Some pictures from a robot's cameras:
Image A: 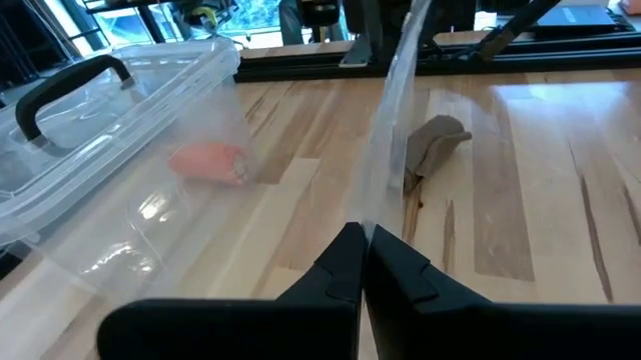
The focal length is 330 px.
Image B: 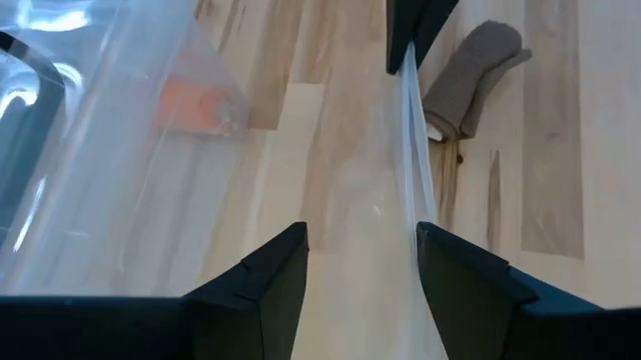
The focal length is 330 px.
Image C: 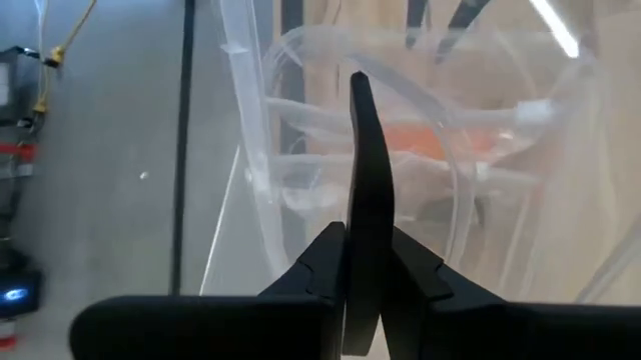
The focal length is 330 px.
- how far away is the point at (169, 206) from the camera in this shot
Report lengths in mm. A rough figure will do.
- 1602 millimeters
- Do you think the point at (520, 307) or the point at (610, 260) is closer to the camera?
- The point at (520, 307)
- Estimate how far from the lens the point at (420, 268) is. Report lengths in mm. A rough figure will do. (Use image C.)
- 71 millimeters
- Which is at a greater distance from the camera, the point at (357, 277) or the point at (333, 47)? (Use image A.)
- The point at (333, 47)
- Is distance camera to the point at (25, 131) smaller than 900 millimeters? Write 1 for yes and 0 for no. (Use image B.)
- 1
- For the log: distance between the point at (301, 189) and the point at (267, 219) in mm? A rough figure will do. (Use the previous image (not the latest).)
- 42 millimeters
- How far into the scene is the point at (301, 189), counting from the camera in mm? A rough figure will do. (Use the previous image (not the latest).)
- 295 millimeters
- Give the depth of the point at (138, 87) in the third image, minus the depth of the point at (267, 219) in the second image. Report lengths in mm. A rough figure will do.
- 1541 millimeters
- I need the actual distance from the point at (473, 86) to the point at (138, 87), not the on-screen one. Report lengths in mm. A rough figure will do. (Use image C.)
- 2001 millimeters
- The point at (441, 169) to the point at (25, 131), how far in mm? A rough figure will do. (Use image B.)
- 434 millimeters
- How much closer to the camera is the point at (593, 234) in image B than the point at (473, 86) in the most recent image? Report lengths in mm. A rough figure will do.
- 49 millimeters
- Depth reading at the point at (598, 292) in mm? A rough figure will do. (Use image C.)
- 240 millimeters
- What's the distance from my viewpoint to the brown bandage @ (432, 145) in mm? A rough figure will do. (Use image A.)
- 345 millimeters
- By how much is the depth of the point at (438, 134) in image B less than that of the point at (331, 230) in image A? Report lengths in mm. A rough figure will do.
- 55 millimeters
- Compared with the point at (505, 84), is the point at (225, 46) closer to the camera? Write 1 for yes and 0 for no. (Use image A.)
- 1
